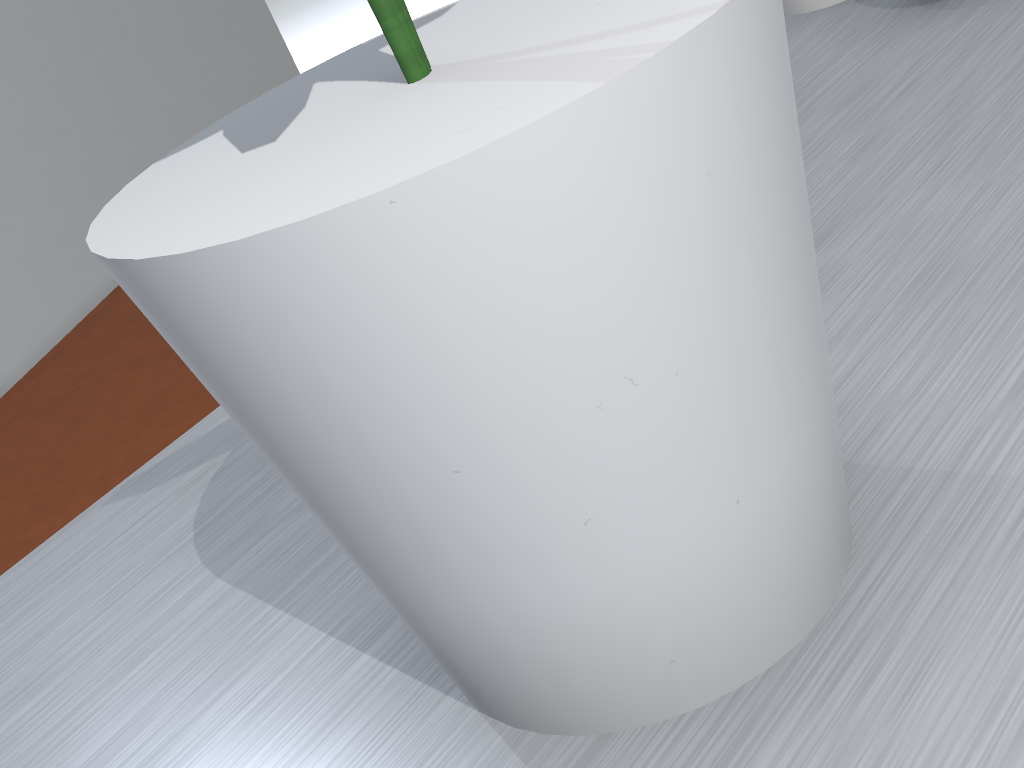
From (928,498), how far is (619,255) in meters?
0.115

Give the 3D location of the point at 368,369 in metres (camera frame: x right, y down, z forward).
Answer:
(-0.022, -0.002, 0.199)

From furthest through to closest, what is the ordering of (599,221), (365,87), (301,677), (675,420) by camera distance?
(301,677) > (365,87) > (675,420) > (599,221)

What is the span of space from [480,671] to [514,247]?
0.322 feet

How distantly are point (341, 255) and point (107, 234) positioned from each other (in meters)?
0.063

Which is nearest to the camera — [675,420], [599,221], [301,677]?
[599,221]

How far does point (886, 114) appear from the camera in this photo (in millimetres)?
474

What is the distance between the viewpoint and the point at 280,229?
0.604 feet

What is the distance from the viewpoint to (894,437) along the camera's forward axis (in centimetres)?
29.7

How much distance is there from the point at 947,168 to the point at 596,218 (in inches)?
10.24

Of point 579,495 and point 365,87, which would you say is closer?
point 579,495

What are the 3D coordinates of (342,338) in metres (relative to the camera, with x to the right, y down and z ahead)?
(-0.026, -0.007, 0.196)

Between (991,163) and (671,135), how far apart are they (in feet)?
0.814

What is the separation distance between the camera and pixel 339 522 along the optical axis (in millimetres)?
235

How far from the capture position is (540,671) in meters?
0.241

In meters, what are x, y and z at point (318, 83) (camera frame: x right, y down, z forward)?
(-0.041, -0.064, 0.275)

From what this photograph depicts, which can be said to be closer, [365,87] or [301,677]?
[365,87]

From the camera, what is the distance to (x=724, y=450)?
0.220m

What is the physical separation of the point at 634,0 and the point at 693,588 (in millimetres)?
103

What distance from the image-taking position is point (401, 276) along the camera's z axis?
18.7 centimetres

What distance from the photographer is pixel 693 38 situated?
0.189 m

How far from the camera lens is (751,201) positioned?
0.682 feet

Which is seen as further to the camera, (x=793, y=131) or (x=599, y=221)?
(x=793, y=131)
